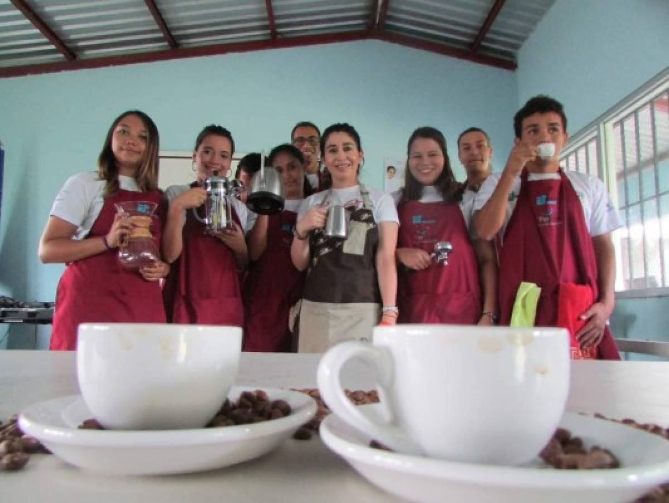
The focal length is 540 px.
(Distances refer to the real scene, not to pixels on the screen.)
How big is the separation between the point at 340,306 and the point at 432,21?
3.39 m

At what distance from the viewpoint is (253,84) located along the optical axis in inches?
167

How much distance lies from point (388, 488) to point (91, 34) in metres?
4.47

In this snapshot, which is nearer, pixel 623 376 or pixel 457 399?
pixel 457 399

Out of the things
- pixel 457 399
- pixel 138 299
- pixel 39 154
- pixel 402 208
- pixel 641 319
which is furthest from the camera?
pixel 39 154

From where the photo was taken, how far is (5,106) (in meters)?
4.12

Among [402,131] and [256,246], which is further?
[402,131]

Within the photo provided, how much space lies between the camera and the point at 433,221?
163 cm

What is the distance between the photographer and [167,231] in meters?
1.48

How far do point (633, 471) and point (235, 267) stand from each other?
57.2 inches

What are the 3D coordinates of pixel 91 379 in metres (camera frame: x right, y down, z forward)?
(-0.16, 0.08, 0.36)

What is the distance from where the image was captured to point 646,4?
265 centimetres

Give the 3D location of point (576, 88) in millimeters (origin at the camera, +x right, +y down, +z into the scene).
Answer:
(1524, -1026, 3404)

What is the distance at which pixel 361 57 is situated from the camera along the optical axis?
4340mm

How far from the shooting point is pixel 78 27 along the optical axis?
3.88m

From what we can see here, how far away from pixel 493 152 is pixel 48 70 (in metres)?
3.49

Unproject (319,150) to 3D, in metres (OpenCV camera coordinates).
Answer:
(-0.06, -0.39, 2.07)

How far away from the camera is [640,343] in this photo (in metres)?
1.80

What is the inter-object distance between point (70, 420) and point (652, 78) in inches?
118

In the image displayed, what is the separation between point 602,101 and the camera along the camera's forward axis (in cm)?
309

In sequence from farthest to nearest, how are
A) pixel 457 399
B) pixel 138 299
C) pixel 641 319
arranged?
pixel 641 319
pixel 138 299
pixel 457 399

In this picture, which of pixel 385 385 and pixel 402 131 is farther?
pixel 402 131

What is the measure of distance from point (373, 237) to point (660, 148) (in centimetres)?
193
